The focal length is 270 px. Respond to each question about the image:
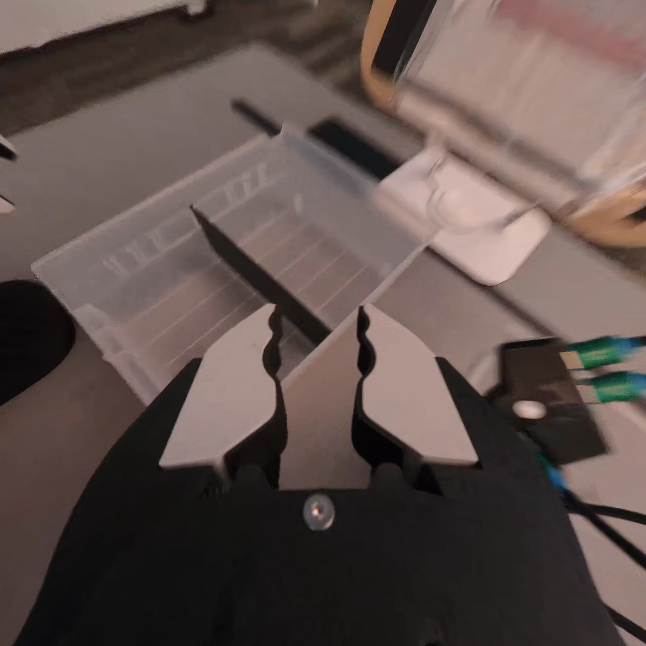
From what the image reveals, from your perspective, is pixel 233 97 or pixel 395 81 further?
pixel 233 97

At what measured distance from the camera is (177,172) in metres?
0.401

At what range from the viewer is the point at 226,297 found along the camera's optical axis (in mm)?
326

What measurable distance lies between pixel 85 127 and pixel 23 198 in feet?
0.512

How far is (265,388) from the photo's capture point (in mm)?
81

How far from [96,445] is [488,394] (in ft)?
1.175

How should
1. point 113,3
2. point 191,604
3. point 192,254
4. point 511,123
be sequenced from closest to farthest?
point 191,604 → point 511,123 → point 192,254 → point 113,3

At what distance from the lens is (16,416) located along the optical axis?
0.863 feet

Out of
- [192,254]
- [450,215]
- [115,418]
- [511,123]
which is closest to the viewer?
[511,123]

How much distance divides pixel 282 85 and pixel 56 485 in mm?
666

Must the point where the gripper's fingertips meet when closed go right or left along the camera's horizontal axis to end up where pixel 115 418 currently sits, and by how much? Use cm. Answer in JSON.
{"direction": "left", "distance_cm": 20.3}

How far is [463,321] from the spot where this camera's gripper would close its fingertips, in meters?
0.255

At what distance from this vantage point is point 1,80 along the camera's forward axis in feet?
5.251

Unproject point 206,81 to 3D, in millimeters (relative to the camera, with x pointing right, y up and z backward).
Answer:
(-213, 440, -494)

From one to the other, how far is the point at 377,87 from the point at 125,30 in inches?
111.91

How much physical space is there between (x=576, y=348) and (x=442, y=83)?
258 millimetres

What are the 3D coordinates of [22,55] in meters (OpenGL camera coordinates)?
(-1.907, 1.700, -1.719)

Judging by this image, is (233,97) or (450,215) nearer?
(450,215)

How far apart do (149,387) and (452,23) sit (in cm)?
41.5

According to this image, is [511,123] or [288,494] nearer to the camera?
[288,494]

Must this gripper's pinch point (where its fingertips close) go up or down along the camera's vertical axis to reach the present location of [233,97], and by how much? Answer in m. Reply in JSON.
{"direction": "up", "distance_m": 0.394}

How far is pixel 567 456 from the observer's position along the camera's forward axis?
0.200 metres

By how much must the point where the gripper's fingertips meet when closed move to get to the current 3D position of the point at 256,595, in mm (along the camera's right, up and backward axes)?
(-9, -48, 104)

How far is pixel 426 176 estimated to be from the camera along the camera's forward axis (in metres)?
0.426

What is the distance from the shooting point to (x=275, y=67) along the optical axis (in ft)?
1.737

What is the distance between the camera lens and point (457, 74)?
0.244m

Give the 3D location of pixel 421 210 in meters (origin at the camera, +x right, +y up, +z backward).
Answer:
(0.144, 0.164, -0.396)
